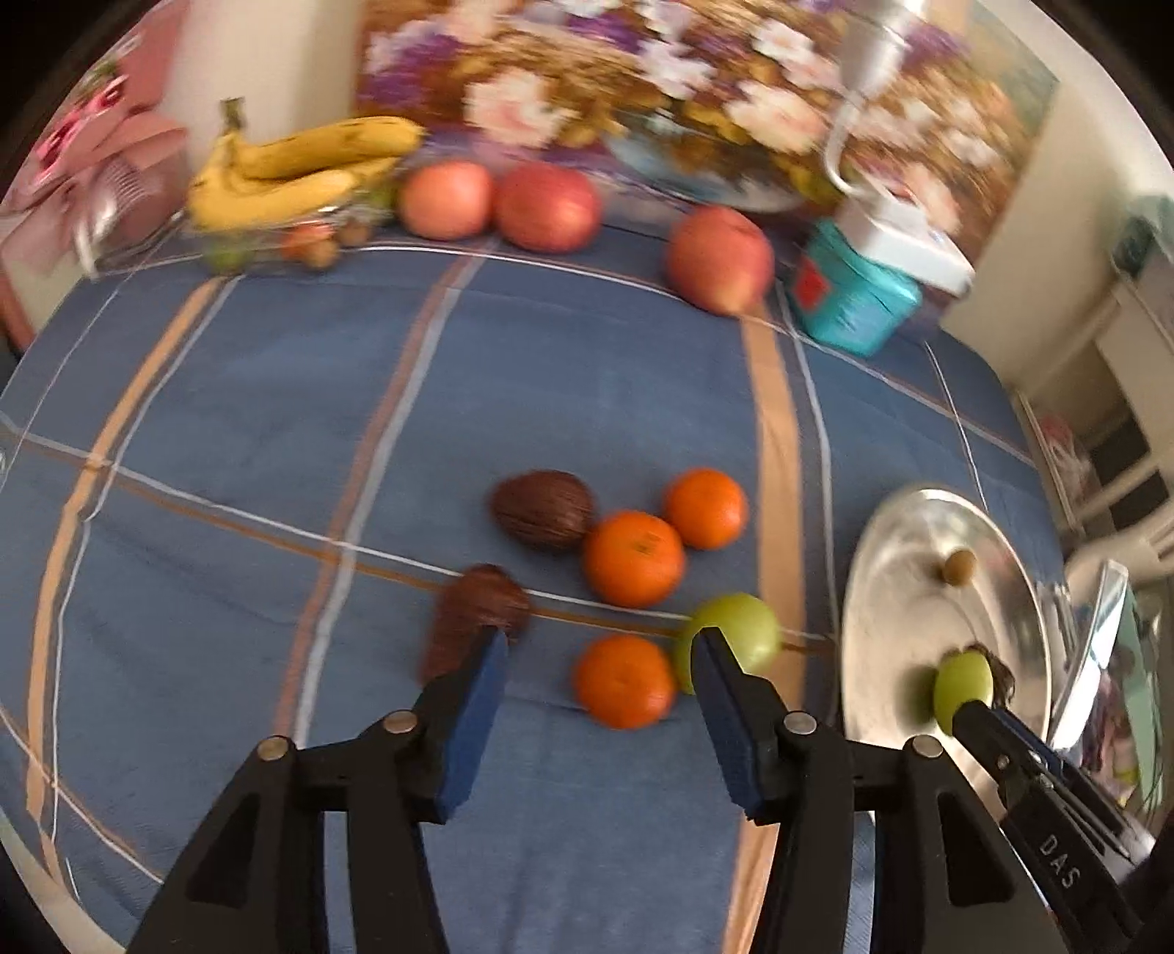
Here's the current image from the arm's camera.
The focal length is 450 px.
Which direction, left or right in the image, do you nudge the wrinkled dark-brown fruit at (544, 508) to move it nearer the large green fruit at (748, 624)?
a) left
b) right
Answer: b
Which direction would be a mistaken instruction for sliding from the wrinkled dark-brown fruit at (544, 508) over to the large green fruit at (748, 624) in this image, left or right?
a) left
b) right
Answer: a
